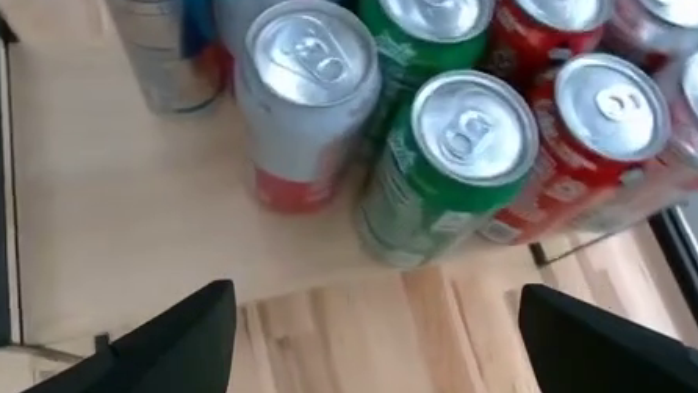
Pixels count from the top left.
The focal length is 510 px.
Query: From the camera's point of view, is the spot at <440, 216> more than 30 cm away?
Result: No
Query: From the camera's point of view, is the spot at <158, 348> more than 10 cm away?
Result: No
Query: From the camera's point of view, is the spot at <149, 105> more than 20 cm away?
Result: Yes
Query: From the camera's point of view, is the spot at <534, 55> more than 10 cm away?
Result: Yes
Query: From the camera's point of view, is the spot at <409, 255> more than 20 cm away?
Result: Yes
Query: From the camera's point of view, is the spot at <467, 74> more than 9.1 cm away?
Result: Yes
